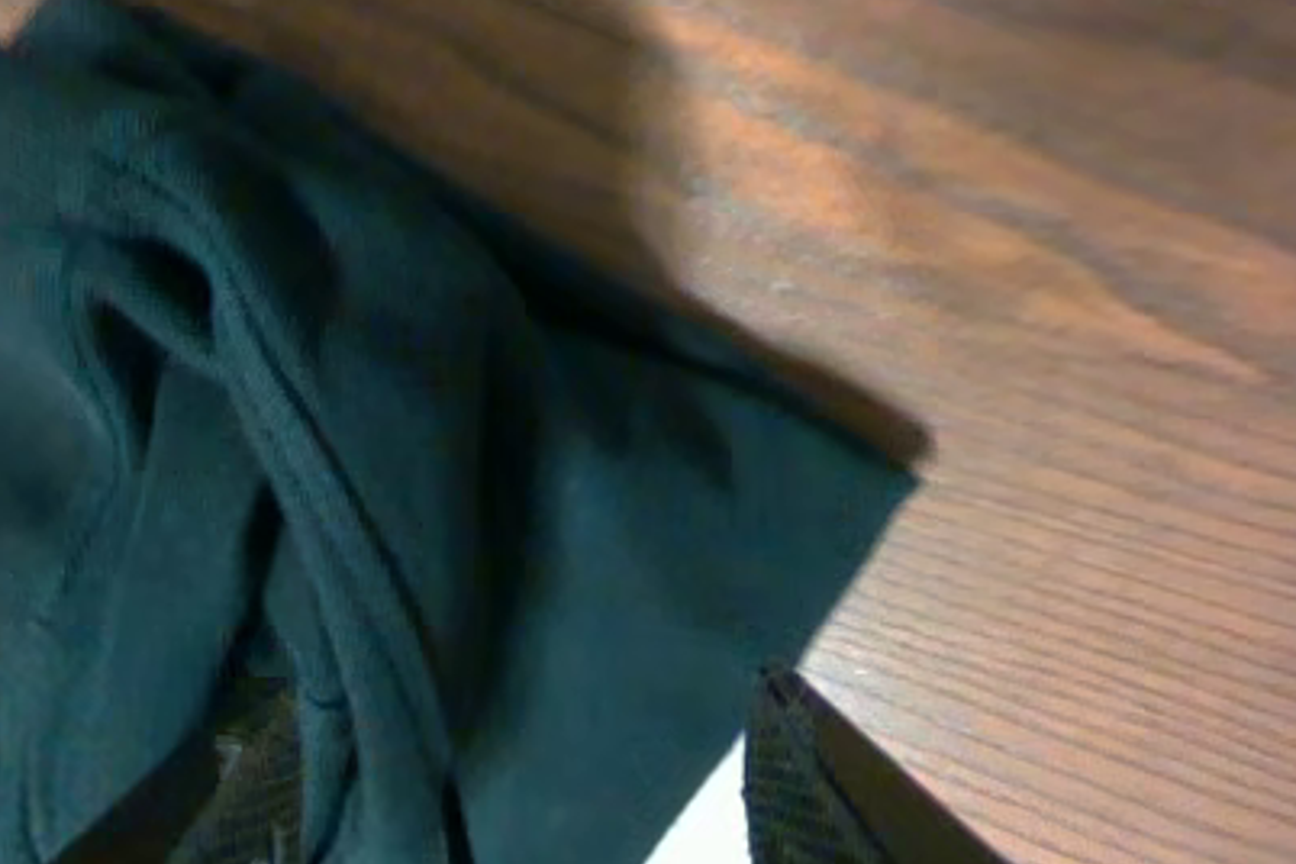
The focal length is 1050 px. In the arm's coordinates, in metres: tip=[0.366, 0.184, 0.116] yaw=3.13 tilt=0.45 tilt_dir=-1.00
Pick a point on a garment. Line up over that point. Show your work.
Garment: pixel (256, 440)
Where the gripper would land: (661, 530)
Gap right in the image ~ -0.054 m
Gap up in the image ~ 0.020 m
Image right, in the arm's axes = (cos(yaw), sin(yaw)) = (cos(3.13), sin(3.13)) = (-1.000, 0.012)
Image up, in the arm's axes = (-sin(yaw), cos(yaw)) = (-0.012, -1.000)
Move = gap right * image right + gap up * image up = -0.054 * (-1.000, 0.012) + 0.020 * (-0.012, -1.000) = (0.054, -0.021) m
New position = tip + move = (0.366, 0.184) + (0.054, -0.021) = (0.420, 0.163) m
Length of the move = sqrt(0.054**2 + (-0.021)**2) = 0.058 m
Lined up already (within 0.02 m)? 0.058 >= 0.02, so no
